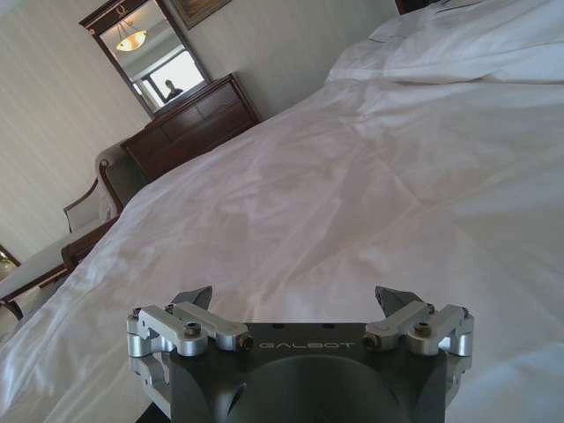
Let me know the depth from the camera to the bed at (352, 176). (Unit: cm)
55.3
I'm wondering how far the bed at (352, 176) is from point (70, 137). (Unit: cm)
361.7
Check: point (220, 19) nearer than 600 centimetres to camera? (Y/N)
Y
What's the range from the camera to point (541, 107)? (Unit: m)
0.413
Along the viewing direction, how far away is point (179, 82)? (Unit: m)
3.187
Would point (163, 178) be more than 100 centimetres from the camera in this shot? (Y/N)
Y
